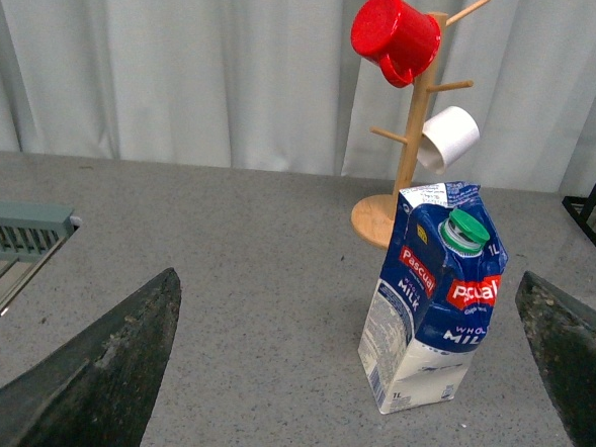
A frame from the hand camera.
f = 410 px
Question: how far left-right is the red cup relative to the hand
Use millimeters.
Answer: About 76 mm right.

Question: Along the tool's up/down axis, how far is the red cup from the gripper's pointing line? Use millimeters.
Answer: Move 17 mm up.

